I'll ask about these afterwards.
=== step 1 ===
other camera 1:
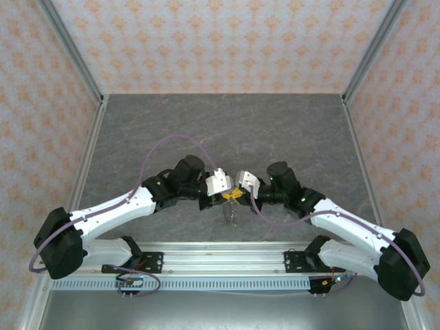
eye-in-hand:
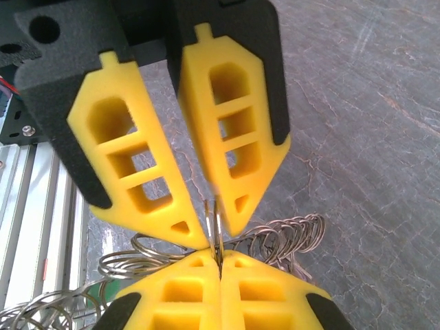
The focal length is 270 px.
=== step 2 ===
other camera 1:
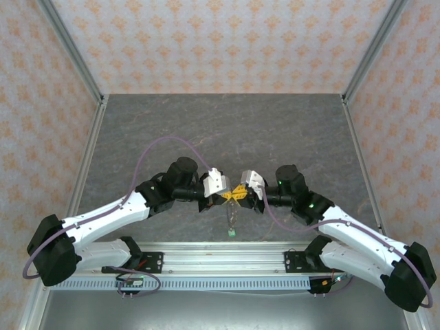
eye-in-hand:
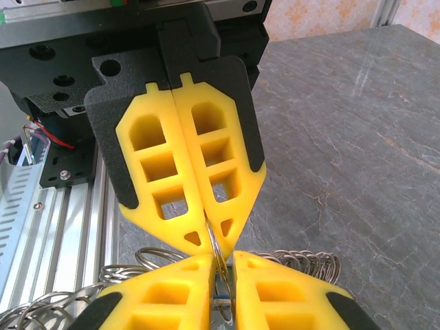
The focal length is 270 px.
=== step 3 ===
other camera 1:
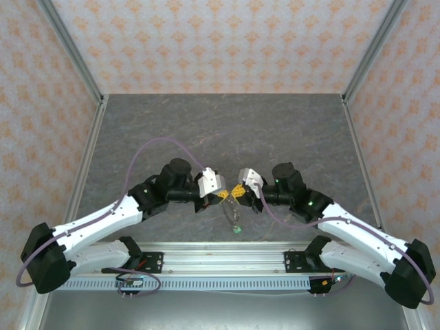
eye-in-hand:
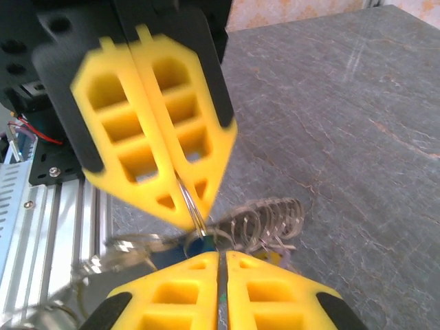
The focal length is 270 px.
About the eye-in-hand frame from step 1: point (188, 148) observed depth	12.4 inches
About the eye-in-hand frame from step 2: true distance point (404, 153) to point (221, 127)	15.1 inches
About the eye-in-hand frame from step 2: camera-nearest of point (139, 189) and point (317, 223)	point (139, 189)
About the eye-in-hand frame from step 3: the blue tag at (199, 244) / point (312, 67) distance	19.5 inches
